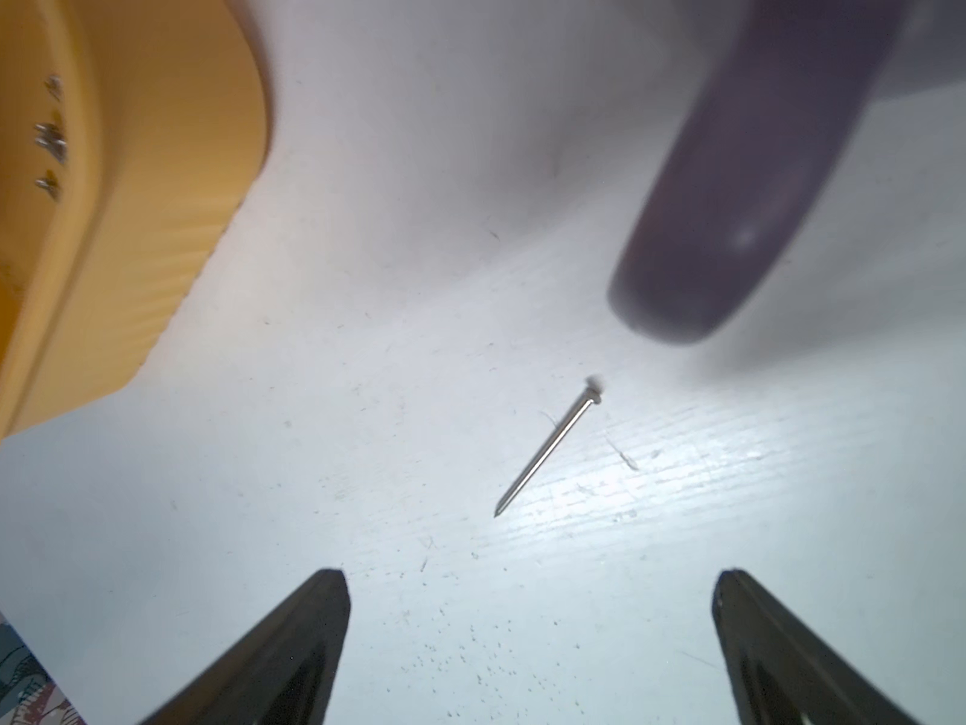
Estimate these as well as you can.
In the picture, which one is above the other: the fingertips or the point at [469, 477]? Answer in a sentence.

The point at [469, 477] appears above the fingertips in the picture.

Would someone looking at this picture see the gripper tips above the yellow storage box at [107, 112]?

No.

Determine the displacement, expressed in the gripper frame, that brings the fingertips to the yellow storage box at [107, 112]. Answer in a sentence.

The TCP reaches the yellow storage box at [107, 112] after a tool-frame translation of 10.6 cm to the left, 9.4 cm up and 5.3 cm forward.

